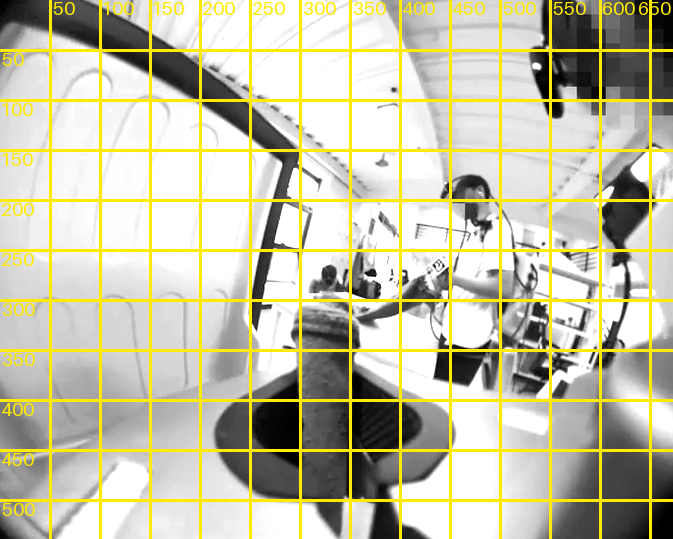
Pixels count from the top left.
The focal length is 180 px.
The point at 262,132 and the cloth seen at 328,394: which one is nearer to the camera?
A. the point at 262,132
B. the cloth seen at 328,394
B
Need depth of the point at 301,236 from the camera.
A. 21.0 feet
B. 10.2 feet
B
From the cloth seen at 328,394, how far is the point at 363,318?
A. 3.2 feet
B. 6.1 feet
A
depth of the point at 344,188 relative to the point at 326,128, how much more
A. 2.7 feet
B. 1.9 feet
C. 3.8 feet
C
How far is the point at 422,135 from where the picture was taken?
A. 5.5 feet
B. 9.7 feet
A
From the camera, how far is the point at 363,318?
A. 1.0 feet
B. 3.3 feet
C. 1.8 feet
B
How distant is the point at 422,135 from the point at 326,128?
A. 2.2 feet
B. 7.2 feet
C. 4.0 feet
C
